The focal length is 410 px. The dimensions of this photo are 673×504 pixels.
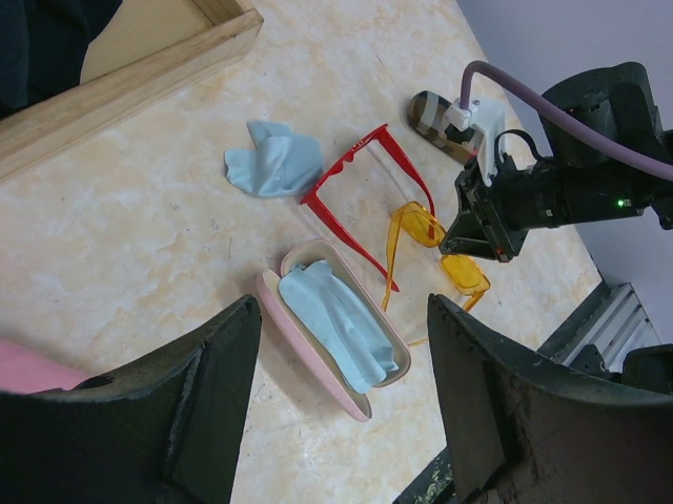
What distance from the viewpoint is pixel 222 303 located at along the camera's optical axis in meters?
0.361

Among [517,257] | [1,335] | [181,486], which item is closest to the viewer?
[181,486]

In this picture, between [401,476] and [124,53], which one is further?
[401,476]

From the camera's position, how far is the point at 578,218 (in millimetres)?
351

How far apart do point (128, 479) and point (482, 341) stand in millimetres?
77

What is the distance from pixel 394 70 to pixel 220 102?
28.2 cm

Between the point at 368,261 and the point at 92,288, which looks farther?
the point at 368,261

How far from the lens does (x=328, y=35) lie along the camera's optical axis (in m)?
0.533

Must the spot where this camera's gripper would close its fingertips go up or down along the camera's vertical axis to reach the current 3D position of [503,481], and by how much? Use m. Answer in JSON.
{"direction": "down", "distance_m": 0.025}

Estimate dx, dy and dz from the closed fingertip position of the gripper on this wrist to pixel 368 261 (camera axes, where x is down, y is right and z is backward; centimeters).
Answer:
(-0.9, 2.9, -30.9)

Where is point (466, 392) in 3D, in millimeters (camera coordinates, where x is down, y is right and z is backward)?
(35, 31, -102)

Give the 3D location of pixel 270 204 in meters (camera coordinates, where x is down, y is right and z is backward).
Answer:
(-0.049, -0.072, -0.415)

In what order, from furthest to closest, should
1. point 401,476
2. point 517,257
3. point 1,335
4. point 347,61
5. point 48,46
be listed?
point 517,257, point 347,61, point 401,476, point 48,46, point 1,335

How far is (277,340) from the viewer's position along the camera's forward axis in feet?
1.236

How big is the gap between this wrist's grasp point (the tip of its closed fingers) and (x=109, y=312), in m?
0.244

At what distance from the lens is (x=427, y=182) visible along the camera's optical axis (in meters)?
0.551

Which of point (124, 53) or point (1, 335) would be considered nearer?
point (1, 335)

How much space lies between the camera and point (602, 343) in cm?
65.5

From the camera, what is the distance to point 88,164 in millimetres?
335

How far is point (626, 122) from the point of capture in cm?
28.7

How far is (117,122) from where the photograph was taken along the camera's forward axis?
35.5 cm

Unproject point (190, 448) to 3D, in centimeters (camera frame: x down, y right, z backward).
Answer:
(4.0, -3.1, -8.3)

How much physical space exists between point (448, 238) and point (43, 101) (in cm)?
38.7

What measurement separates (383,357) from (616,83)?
28.8 centimetres

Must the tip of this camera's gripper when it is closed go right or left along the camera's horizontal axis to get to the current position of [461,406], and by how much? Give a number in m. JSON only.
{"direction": "right", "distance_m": 0.030}

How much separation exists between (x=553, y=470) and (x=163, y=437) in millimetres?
65

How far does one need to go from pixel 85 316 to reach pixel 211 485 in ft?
0.861
